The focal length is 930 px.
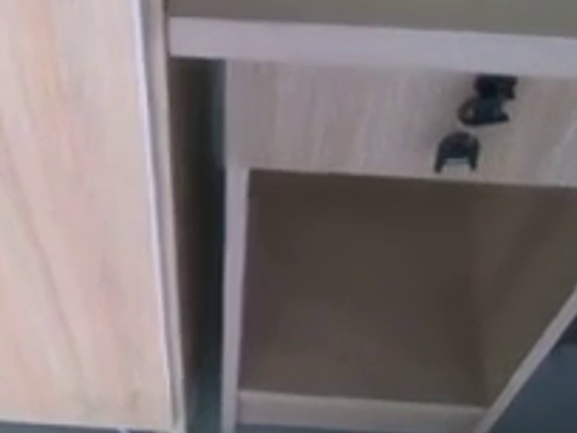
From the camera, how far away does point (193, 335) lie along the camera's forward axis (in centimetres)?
90.5

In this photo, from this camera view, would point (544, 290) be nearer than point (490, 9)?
No

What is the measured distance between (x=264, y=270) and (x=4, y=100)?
1.863 feet

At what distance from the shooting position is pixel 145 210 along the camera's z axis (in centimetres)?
64.0

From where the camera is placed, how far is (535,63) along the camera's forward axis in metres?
0.494

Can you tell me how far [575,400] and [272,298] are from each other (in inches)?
15.44

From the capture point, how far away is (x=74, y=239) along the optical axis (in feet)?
2.208

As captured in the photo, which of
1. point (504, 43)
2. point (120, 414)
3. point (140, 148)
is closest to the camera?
point (504, 43)

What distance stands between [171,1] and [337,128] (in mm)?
135

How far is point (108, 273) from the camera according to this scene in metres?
0.713

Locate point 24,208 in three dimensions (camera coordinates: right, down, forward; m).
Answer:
(-0.182, -0.005, 0.641)

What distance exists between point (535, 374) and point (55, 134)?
0.788 meters

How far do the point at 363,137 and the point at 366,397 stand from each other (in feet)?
1.647

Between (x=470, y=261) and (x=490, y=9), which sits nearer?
(x=490, y=9)

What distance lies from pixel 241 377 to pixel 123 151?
47.5 cm

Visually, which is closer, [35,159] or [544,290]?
[35,159]

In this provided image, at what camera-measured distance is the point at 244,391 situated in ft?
3.281

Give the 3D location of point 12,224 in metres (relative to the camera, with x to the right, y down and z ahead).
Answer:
(-0.196, 0.006, 0.660)

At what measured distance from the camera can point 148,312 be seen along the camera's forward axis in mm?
768

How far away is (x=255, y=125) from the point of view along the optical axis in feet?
1.856

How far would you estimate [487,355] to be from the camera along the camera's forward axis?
1.014 meters

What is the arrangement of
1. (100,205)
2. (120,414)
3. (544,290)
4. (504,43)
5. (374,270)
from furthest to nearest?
(374,270)
(120,414)
(544,290)
(100,205)
(504,43)

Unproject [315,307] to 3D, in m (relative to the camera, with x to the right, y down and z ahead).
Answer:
(0.028, 0.101, 1.064)
